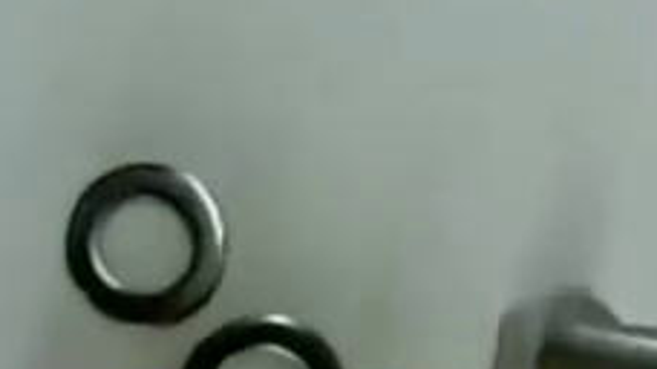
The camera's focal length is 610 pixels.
Tell me how wide the small washer seen at (122,185) is. Report lengths in inches.

1.4 inches.

the depth at the small washer seen at (122,185), in inches?

5.1 inches.

